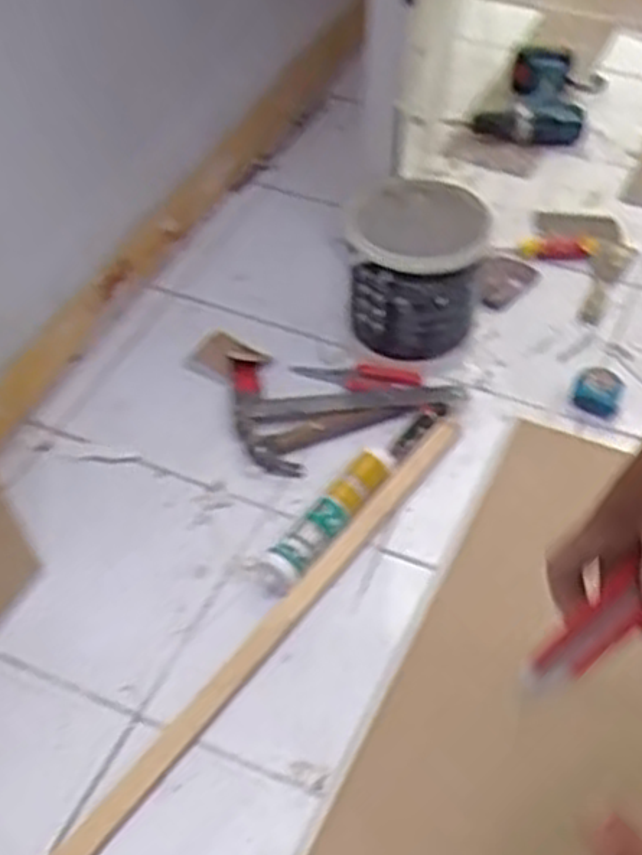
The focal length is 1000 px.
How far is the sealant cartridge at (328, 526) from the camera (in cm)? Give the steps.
Opposite edges: (387, 455), (265, 583)
True size ≈ 20.8 cm
Size in pixels = √((387 − 265)² + (583 − 455)²) = 177 px
Distance from the camera = focal length × true size ÷ size in pixels = 1000 × 20.8 ÷ 177 = 117.5 cm
